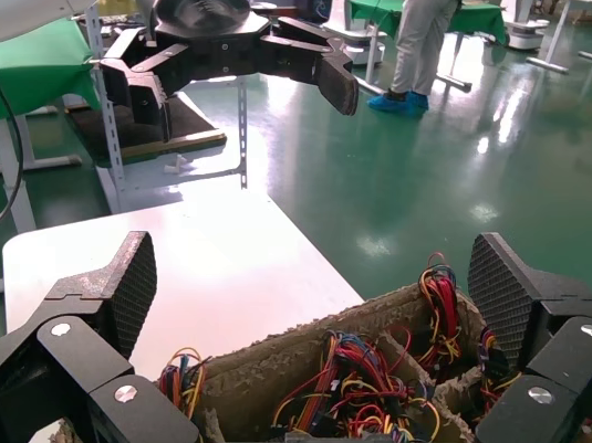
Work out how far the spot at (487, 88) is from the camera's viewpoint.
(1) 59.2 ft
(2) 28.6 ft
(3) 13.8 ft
(3)
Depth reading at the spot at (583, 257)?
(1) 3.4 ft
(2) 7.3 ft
(2)
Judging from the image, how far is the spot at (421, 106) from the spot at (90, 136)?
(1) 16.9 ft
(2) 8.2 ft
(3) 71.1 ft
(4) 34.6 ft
(2)
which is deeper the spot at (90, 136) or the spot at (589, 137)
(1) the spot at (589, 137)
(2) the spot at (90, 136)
(1)
